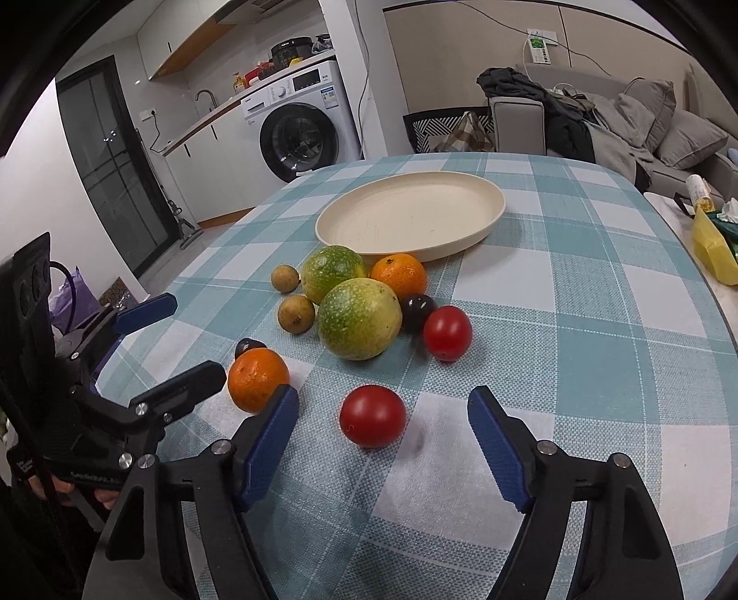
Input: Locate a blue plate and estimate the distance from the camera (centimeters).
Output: Not in frame
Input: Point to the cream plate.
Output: (489, 196)
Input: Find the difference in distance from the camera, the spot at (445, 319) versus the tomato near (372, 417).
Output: 3.1 centimeters
